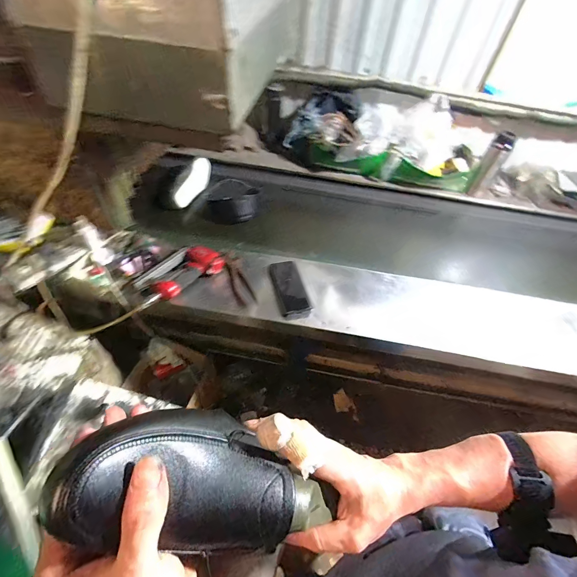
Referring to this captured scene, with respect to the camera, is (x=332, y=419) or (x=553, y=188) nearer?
(x=553, y=188)

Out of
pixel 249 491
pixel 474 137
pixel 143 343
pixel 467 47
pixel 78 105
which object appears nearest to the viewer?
pixel 249 491

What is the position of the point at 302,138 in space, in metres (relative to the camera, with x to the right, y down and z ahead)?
(0.054, -0.580, 1.222)

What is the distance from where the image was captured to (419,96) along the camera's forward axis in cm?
106.2

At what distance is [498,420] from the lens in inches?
56.48

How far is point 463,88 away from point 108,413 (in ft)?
4.478

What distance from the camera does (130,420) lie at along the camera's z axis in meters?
0.220

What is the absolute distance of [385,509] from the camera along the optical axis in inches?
12.21

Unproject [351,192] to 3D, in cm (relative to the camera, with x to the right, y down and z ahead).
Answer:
(24.7, -37.9, 124.9)

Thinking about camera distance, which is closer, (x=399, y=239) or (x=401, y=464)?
(x=401, y=464)

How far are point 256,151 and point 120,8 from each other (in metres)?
0.793

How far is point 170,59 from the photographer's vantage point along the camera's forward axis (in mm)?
653

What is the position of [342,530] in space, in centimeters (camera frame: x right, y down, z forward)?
(5.1, 22.6, 29.6)

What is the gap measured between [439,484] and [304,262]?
649 mm

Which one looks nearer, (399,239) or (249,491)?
(249,491)

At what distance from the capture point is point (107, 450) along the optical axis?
0.610 ft

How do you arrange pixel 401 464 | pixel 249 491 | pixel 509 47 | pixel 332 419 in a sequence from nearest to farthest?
pixel 249 491 < pixel 401 464 < pixel 332 419 < pixel 509 47

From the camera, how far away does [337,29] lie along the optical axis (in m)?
1.034

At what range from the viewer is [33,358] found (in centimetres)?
83.0

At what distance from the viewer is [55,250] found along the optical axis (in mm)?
856

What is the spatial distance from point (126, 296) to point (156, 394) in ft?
2.046

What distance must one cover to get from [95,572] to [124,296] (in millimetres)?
744

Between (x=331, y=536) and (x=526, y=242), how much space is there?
1.355 m
